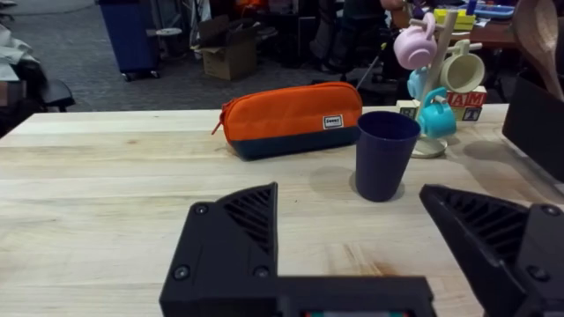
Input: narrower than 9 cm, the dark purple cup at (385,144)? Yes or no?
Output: Yes
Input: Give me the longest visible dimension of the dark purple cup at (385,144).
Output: 11.7 cm
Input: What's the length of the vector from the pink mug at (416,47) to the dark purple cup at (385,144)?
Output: 17.8 cm
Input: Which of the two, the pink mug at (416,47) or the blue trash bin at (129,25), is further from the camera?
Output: The blue trash bin
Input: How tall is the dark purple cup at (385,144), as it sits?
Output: 10.5 cm
